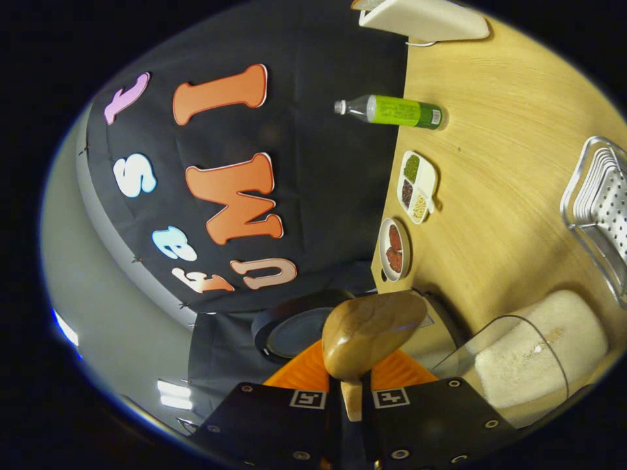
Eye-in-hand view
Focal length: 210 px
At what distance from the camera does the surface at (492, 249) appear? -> Roughly 8.3 inches from the viewpoint.
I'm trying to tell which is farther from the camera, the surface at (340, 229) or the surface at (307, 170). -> The surface at (340, 229) lies farther out.
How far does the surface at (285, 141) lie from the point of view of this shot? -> Close to 20.4 inches.
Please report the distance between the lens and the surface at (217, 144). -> The depth is 19.9 inches.
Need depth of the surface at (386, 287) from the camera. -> Close to 28.8 inches.
